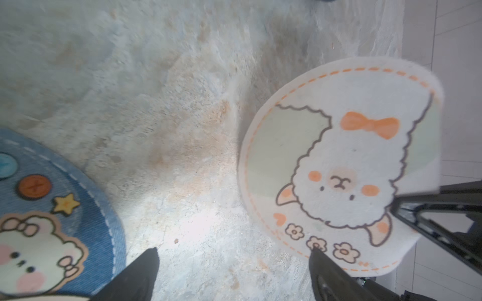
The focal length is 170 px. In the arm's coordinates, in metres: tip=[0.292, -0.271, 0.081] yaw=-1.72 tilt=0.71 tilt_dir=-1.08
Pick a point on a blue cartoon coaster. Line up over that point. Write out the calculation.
Blue cartoon coaster: pixel (62, 242)
Spot straight below the gripper: (192, 209)
Gap right in the picture ≈ -0.085 m
Gap up in the picture ≈ -0.002 m
Picture right, in the arm's axes = (cos(yaw), sin(yaw)) = (cos(-1.72), sin(-1.72)) = (-0.149, -0.989)
Picture up, in the arm's axes = (-sin(yaw), cos(yaw)) = (0.989, -0.149)
Move = gap right × picture right + gap up × picture up = -0.085 × (-0.149, -0.989) + (-0.002) × (0.989, -0.149) = (0.011, 0.084) m
Goal = tip + move = (0.292, -0.271) + (0.011, 0.084) = (0.303, -0.187) m
Distance to move = √(0.011² + 0.084²) = 0.085 m
Lined up already (within 0.02 m)? 0.085 ≥ 0.02, so no
